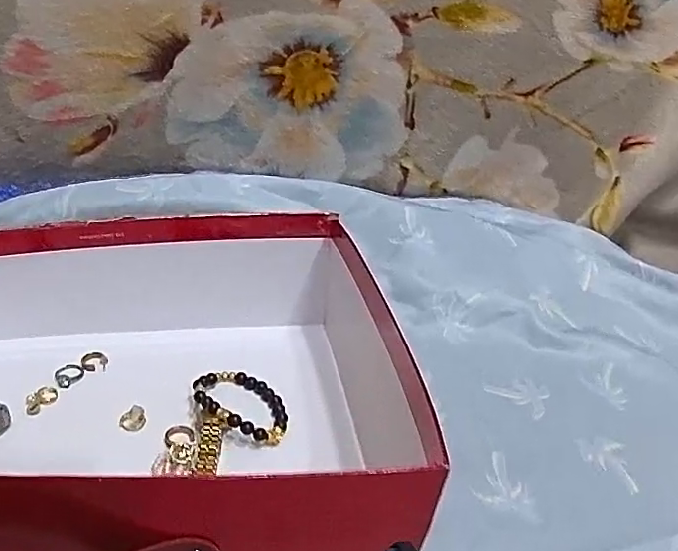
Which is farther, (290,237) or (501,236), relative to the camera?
(501,236)

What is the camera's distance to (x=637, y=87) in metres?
0.549

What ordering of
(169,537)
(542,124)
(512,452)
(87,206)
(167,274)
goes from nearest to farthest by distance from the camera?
(169,537) < (512,452) < (167,274) < (87,206) < (542,124)

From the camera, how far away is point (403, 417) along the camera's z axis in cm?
28.1

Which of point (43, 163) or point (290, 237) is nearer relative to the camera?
point (290, 237)

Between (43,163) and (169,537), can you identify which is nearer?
(169,537)

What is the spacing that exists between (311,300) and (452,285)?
121 mm

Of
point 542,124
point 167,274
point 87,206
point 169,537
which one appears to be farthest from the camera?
point 542,124

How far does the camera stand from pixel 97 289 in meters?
0.416

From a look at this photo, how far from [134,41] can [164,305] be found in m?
0.232

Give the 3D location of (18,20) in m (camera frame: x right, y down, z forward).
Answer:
(-0.250, -0.230, 0.440)

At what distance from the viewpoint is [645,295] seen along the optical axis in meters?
0.537

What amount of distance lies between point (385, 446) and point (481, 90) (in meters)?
0.376

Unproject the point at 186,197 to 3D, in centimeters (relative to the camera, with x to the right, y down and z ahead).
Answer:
(-13.2, -7.1, 53.3)

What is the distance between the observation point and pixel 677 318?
1.723ft

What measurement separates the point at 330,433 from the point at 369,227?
0.220 meters

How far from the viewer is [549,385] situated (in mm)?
431

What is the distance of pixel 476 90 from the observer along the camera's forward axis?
55.4cm

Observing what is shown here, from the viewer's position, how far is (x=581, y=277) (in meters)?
0.544

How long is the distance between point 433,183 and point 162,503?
1.562 feet

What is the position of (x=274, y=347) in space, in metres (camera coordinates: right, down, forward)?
(-0.046, 0.051, 0.434)

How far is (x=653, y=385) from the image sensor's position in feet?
1.459

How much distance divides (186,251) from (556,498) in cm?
28.9
